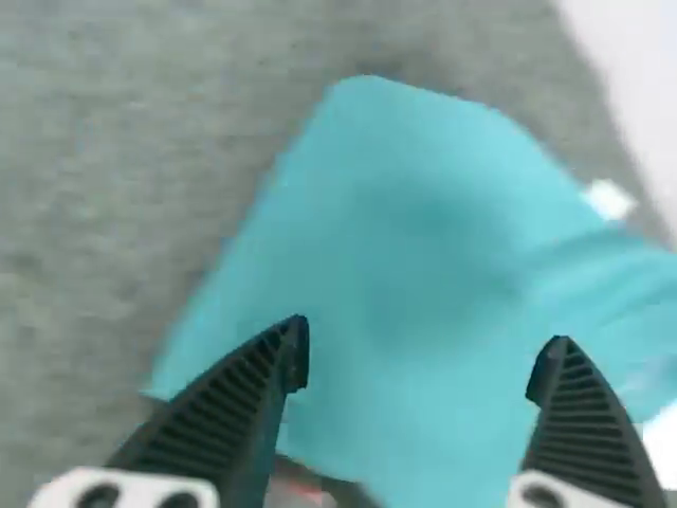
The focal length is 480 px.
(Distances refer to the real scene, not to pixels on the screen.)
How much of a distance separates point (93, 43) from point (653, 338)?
15.31 inches

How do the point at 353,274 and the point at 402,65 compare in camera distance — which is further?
the point at 402,65

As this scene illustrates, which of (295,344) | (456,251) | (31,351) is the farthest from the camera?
(456,251)

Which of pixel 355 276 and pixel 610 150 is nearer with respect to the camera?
pixel 355 276

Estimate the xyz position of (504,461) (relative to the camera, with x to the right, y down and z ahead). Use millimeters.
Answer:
(90, 121, 279)

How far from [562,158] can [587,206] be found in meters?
0.040

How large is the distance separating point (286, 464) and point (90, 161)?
19.5 centimetres

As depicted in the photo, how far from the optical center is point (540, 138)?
328 mm

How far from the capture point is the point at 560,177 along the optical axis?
311 mm

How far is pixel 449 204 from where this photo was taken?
28.9cm

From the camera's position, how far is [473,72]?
0.323 m

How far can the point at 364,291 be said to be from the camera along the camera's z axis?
27.0 centimetres

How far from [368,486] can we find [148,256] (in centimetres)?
17.3

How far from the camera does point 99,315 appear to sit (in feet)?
0.819

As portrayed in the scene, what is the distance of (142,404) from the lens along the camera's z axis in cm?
24.9

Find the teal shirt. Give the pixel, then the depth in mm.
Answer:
(423, 222), 284 mm

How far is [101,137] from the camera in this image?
26.1 cm

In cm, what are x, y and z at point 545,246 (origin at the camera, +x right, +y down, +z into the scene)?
(12.3, -0.5, 30.0)
